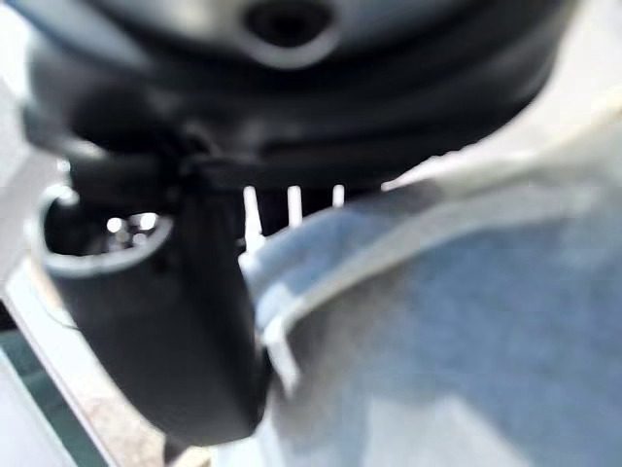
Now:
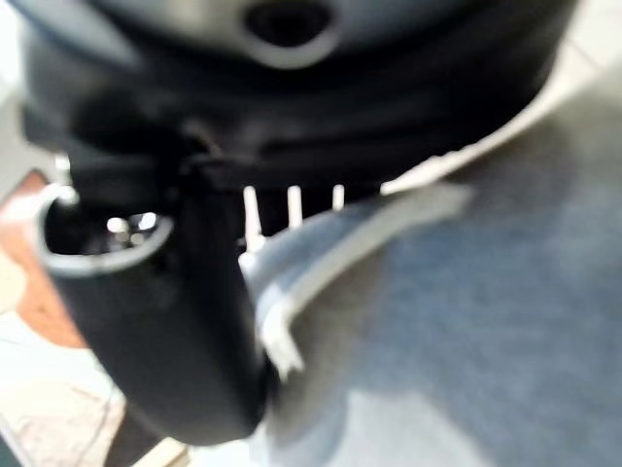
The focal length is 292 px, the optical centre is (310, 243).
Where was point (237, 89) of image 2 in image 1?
on the gripper
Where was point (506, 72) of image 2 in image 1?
on the gripper
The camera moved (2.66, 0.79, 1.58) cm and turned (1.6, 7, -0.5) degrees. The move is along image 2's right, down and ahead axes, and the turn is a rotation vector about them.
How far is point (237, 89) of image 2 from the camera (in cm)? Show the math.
In image 1: it moves with the camera, so can't triangulate
Depth by eye ~ 4.9 cm
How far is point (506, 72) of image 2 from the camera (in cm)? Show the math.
In image 1: it moves with the camera, so can't triangulate
Depth by eye ~ 5.1 cm
